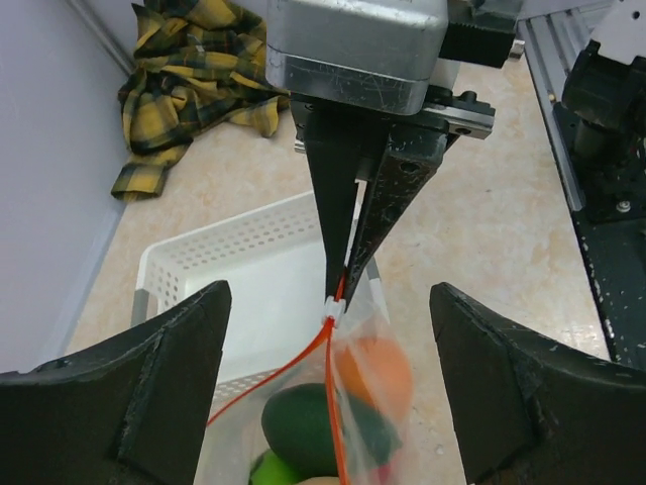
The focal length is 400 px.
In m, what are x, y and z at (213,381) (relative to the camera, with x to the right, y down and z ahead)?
(-0.037, 0.045, 0.128)

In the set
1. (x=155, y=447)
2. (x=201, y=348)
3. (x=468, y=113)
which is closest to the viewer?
(x=155, y=447)

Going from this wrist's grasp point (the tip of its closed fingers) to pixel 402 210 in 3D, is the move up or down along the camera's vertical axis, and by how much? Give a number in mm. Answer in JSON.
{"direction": "up", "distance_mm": 34}

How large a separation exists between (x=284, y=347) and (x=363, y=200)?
0.339 m

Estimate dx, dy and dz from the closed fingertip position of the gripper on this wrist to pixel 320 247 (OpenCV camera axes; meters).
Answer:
(-0.012, -0.014, 0.392)

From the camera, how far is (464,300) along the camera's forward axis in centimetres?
12.2

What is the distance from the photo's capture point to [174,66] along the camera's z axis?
68.2 cm

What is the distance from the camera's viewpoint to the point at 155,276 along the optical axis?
1.709 feet

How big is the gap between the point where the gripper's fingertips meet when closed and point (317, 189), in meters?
0.050

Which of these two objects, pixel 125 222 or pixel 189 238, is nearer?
pixel 189 238

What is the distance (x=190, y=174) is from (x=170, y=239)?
0.234 m

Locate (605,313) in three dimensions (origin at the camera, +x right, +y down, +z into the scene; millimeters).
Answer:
(280, 71, 395)

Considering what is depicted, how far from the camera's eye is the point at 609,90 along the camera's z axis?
14.69 inches

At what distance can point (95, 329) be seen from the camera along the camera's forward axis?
0.589 metres

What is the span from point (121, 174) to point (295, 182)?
34.6cm

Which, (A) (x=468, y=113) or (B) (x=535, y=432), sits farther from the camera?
(A) (x=468, y=113)

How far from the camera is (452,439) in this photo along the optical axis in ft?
1.247

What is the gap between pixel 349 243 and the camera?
0.653 feet

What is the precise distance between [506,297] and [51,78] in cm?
75.0

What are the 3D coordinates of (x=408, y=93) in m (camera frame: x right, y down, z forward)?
(0.020, -0.037, 0.098)

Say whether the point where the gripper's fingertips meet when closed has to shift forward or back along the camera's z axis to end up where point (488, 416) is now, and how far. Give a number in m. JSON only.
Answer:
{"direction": "back", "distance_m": 0.055}

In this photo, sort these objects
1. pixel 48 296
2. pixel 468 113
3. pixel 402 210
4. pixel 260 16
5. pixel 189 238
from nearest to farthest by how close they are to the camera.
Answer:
pixel 468 113, pixel 402 210, pixel 189 238, pixel 48 296, pixel 260 16

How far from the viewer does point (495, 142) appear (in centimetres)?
54.8

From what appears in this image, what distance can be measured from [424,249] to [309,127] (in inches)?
14.80

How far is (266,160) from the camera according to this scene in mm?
671

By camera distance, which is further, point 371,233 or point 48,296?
point 48,296

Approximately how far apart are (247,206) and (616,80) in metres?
0.485
